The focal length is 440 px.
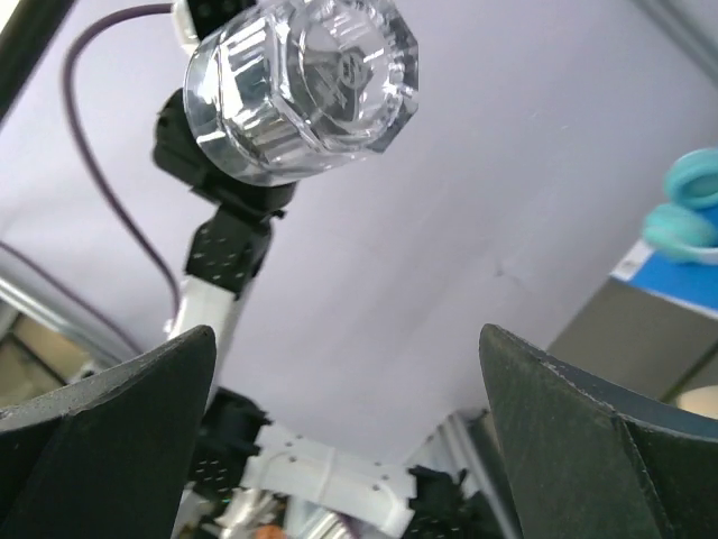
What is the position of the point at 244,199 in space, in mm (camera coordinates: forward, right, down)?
(375, -98, -63)

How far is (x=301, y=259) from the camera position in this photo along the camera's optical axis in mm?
777

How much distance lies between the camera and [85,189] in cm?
74.1

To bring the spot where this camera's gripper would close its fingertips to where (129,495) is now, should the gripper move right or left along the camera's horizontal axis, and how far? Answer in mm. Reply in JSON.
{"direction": "left", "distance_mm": 45}

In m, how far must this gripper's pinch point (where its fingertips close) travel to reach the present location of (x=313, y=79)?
0.09

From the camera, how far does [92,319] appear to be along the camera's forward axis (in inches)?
31.41

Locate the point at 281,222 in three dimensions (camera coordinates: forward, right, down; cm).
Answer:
(76.1, -13.5, -8.7)

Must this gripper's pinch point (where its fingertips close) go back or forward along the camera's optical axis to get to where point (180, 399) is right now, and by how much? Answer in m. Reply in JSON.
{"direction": "back", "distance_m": 0.032}

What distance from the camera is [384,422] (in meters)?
0.86

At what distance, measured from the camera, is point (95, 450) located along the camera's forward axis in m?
0.08

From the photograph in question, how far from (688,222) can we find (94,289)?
3.035 ft

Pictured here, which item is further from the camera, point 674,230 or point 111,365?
point 111,365

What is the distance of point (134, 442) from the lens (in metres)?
0.09

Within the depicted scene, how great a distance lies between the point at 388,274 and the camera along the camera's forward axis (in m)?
0.79

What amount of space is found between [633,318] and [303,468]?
489 mm

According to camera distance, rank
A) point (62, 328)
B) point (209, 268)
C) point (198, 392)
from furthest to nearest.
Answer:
1. point (62, 328)
2. point (209, 268)
3. point (198, 392)

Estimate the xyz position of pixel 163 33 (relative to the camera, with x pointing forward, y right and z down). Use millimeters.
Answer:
(678, -305, -374)

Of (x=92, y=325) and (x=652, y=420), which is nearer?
(x=652, y=420)

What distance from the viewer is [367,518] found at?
1.647 ft

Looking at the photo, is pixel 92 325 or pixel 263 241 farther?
pixel 92 325

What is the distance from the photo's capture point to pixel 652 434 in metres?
0.06

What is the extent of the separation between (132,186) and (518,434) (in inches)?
30.49

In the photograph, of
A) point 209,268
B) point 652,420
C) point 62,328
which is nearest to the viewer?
point 652,420

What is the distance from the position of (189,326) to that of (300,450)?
20.3cm

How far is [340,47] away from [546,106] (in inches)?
26.41

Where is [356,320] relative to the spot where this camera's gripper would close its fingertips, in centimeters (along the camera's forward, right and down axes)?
(65.8, -0.1, 6.6)

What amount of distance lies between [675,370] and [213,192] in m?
0.54
